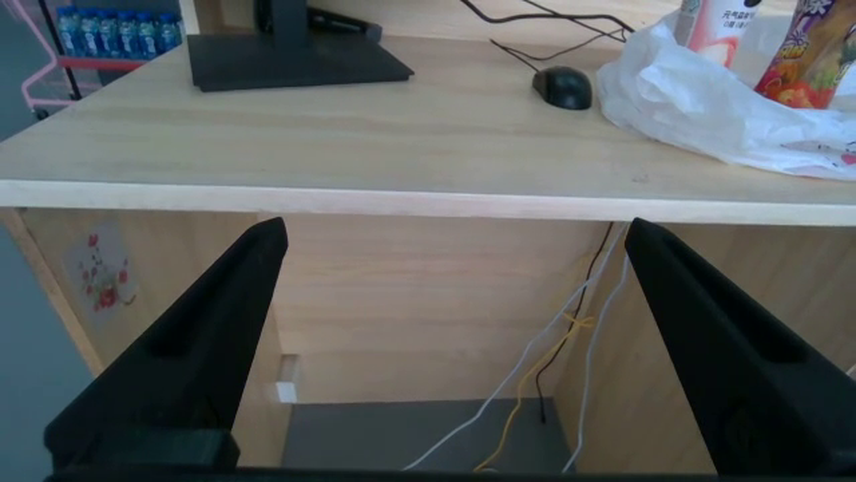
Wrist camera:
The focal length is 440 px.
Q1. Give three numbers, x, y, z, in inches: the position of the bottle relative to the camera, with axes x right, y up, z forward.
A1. [12.9, 6.7, 14.8]

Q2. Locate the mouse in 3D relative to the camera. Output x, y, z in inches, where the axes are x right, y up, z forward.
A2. [5.3, 7.1, 18.1]

